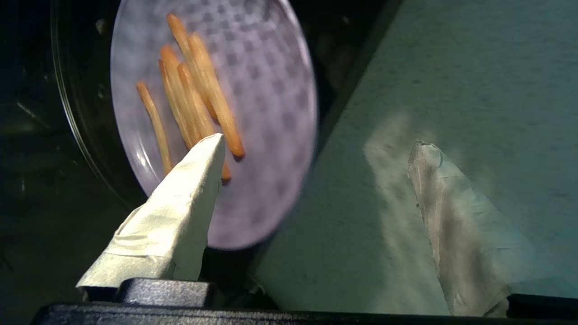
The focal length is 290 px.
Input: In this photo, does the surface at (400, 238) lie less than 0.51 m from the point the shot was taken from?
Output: yes
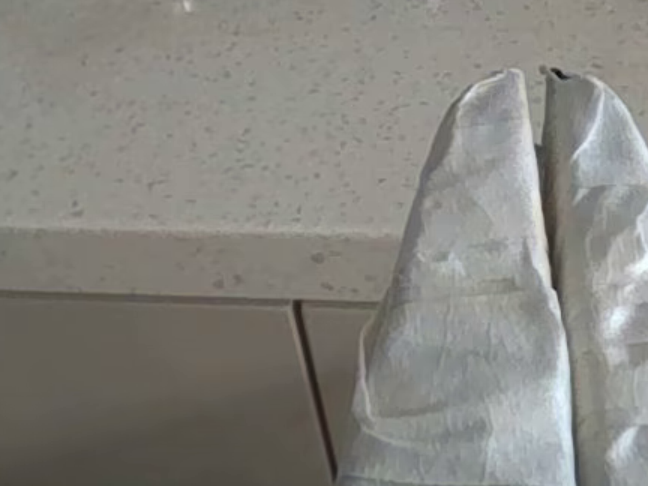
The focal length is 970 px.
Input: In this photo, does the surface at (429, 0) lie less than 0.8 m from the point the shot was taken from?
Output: yes
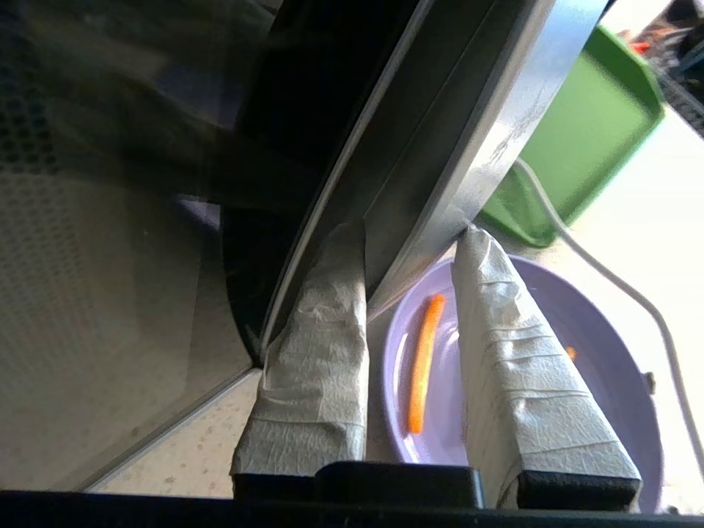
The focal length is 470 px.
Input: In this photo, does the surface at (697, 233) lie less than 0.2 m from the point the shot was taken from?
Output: no
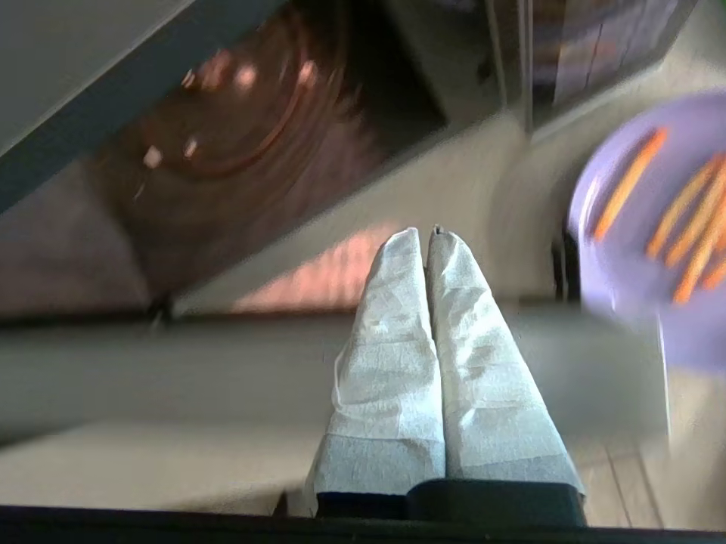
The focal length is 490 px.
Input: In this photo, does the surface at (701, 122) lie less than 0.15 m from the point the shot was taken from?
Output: no
